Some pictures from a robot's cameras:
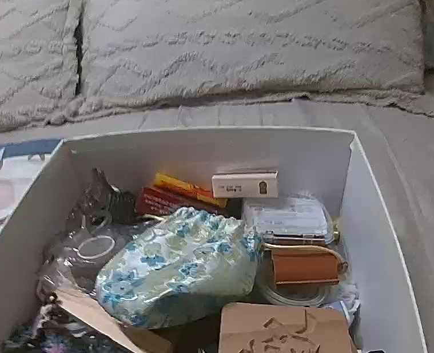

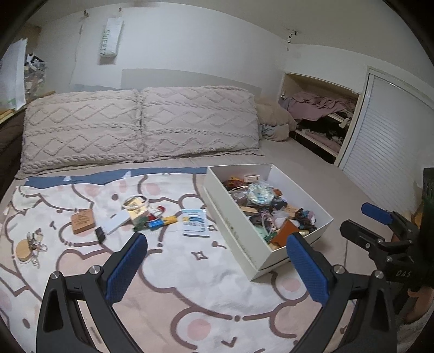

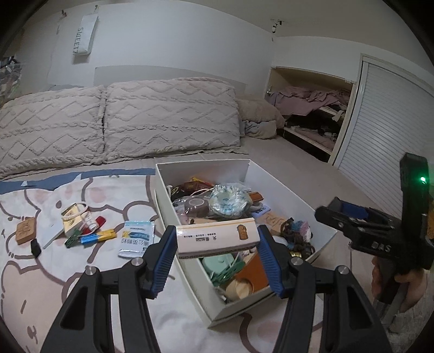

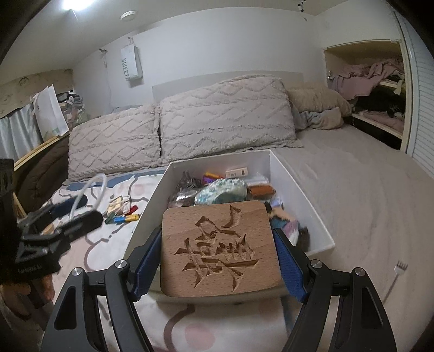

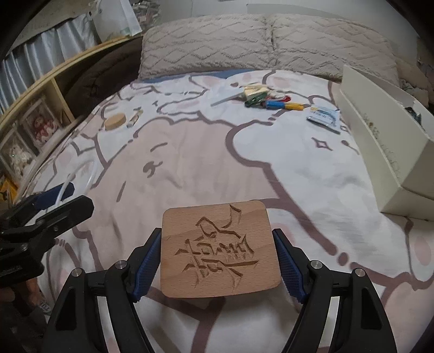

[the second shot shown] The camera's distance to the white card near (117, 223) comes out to 36.7 cm.
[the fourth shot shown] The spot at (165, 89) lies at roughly 106.1 cm from the camera.
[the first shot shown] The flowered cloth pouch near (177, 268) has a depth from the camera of 19.4 cm.
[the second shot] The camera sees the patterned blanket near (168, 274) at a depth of 30.2 cm.
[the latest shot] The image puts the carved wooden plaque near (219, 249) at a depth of 9.5 cm.
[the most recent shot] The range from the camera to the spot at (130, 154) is 26.9 cm.
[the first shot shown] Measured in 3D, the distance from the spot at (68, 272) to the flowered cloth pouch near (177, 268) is 9.5 cm.
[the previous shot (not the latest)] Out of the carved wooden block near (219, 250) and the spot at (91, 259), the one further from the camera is the spot at (91, 259).
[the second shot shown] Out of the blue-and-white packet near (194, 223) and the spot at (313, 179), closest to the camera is the blue-and-white packet near (194, 223).
